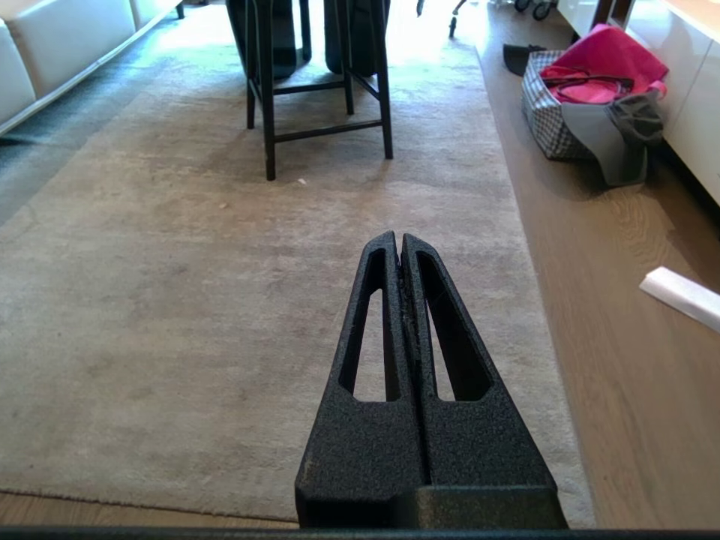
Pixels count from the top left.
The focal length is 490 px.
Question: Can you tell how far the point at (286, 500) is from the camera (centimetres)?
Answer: 77.4

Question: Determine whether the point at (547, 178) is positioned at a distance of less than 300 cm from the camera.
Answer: yes

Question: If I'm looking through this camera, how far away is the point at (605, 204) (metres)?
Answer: 1.425

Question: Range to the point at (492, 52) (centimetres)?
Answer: 240.9

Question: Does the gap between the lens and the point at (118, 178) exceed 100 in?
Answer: no

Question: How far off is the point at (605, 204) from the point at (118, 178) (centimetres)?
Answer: 146.6

